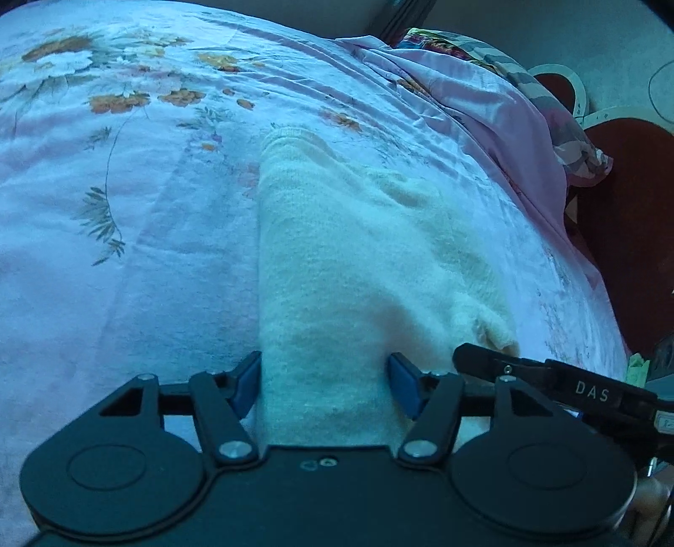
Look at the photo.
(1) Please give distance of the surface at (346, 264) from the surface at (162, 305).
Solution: The surface at (162, 305) lies at a distance from the surface at (346, 264) of about 99 mm.
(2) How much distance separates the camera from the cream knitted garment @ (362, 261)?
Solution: Along the camera's viewing axis, the cream knitted garment @ (362, 261) is 177 mm out.
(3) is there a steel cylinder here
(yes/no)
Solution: no
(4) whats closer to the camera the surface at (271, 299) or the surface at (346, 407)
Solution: The surface at (271, 299) and the surface at (346, 407) differ in depth, and the closer of them is the surface at (346, 407).
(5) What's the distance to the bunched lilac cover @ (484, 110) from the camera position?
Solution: In camera coordinates, the bunched lilac cover @ (484, 110) has a depth of 571 mm.
